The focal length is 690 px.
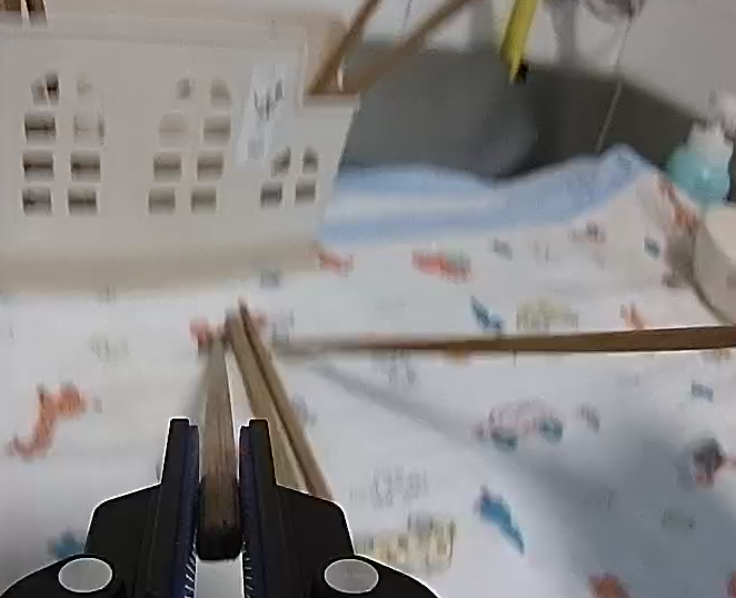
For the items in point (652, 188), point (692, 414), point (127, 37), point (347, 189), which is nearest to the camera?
point (127, 37)

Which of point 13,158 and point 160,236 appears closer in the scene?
point 13,158

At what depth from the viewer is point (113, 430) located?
0.26 m

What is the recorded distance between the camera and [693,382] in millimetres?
418

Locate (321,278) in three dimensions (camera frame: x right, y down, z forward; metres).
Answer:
(-0.027, -0.012, 0.400)

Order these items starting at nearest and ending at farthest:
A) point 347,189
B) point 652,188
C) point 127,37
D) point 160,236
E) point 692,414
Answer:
1. point 127,37
2. point 160,236
3. point 692,414
4. point 347,189
5. point 652,188

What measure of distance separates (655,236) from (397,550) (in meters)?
0.44

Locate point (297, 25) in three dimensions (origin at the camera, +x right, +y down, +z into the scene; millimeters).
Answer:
(-35, -152, 361)

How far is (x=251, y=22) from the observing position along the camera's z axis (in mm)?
347

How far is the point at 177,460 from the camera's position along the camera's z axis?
0.339ft

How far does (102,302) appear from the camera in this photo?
32.4cm

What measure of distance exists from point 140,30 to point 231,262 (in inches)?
5.62

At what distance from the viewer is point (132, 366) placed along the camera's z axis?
29.4 cm

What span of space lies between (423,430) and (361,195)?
0.24m

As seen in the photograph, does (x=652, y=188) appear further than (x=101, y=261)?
Yes

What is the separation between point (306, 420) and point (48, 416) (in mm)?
110

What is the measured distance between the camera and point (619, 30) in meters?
0.67

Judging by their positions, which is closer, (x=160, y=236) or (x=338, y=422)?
(x=338, y=422)

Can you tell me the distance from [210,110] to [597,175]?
40.4 cm

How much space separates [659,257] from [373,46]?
30.8 centimetres

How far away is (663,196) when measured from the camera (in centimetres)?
56.8

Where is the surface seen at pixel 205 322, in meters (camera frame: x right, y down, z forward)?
(-0.081, 0.012, 0.335)

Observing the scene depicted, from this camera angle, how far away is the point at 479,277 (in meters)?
0.45
